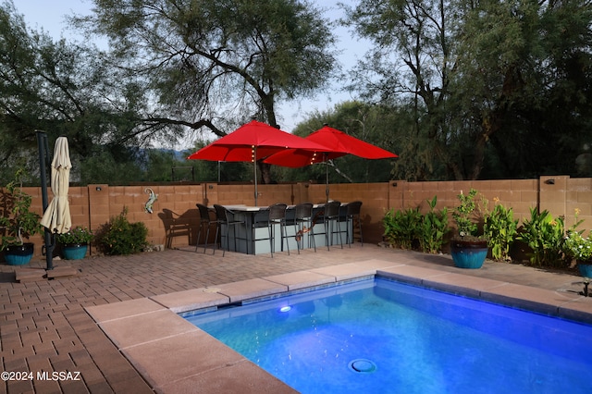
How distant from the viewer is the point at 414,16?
11148 mm

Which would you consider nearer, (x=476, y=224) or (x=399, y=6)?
(x=476, y=224)

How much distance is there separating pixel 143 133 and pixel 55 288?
26.4 feet

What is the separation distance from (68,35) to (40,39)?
0.69 metres

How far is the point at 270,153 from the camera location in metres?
9.91

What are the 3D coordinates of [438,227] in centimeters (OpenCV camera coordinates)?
(253, 53, 725)

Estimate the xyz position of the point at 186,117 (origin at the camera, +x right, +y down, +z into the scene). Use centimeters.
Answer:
(-339, -245, 1270)

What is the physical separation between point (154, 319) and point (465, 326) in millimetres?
2997

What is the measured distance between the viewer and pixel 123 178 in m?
12.2

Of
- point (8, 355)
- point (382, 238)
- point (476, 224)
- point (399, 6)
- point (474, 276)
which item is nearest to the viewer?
point (8, 355)

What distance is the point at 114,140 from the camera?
11.6 meters

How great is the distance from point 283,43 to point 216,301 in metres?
8.40

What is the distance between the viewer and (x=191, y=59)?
12.0 meters

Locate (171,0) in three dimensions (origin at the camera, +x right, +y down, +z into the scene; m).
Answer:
(-3.32, -5.25, 10.97)

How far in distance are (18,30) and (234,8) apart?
5500 mm

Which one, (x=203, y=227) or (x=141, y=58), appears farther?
(x=141, y=58)

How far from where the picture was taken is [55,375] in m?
2.68

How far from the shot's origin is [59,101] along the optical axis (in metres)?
11.0

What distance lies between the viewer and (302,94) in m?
12.4

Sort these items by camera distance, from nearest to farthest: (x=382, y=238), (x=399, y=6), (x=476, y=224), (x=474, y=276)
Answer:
(x=474, y=276) < (x=476, y=224) < (x=382, y=238) < (x=399, y=6)

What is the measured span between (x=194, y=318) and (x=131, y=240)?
4026 mm

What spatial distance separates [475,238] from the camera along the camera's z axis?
238 inches

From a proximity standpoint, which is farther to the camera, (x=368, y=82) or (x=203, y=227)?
(x=368, y=82)
